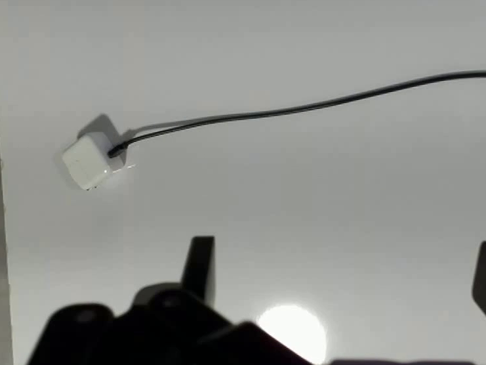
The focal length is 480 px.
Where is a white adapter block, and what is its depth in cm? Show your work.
Position in the image: (89, 163)
Endpoints: (70, 174), (111, 146)
Size in the image = sqrt((111 - 70)^2 + (174 - 146)^2) = 50 px
Actual size: about 5.0 cm
Distance from the camera = focal length * actual size / size in the image = 480 * 5.0 / 50 = 48.0 cm
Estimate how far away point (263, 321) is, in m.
0.49
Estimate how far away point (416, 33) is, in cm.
38.9
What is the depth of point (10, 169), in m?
0.54
